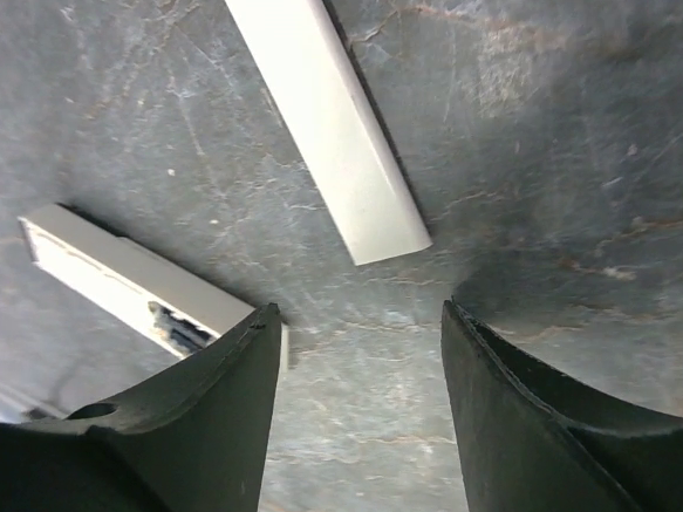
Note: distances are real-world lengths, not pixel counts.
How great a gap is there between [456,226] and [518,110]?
3.6 cm

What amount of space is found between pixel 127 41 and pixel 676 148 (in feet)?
0.57

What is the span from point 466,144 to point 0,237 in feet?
1.14

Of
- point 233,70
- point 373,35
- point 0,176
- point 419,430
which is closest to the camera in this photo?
point 373,35

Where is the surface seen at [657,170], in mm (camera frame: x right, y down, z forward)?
(66, -18, 102)

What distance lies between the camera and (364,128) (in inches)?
5.39

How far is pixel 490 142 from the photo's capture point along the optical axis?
120 mm

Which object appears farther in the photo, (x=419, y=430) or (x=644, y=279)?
(x=419, y=430)

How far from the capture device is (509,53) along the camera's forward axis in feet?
0.36

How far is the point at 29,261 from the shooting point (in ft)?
1.12

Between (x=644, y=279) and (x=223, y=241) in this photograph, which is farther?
(x=223, y=241)

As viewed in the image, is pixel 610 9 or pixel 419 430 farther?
pixel 419 430

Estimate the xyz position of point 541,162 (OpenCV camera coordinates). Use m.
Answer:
(0.047, -0.022, 0.115)

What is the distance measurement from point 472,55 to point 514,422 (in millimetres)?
80

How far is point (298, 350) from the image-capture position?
20.7cm

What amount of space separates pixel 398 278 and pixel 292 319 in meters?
0.06

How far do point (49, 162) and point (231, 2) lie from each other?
0.16 m

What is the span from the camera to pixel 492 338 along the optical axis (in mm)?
111

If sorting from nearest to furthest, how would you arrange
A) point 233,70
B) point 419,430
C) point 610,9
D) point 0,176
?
point 610,9 < point 233,70 < point 419,430 < point 0,176

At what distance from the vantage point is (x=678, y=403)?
0.398ft

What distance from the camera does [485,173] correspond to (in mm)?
125

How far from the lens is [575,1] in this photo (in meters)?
0.10

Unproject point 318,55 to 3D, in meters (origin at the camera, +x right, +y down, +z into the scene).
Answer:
(-0.006, -0.053, 0.134)
